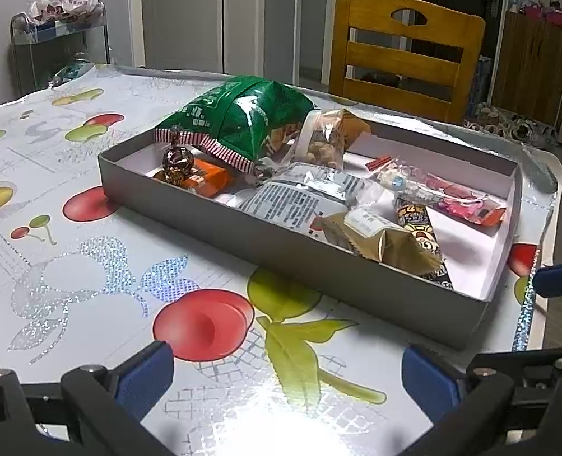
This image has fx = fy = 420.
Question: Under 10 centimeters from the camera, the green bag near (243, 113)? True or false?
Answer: False

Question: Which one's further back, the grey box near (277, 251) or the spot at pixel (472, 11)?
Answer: spot at pixel (472, 11)

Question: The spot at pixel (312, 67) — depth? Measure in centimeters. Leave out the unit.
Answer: 335.5

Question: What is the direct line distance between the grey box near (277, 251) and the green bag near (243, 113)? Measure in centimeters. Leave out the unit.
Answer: 13.5

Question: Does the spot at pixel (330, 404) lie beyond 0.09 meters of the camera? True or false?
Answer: True

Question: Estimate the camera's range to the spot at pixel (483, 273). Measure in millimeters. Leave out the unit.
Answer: 250

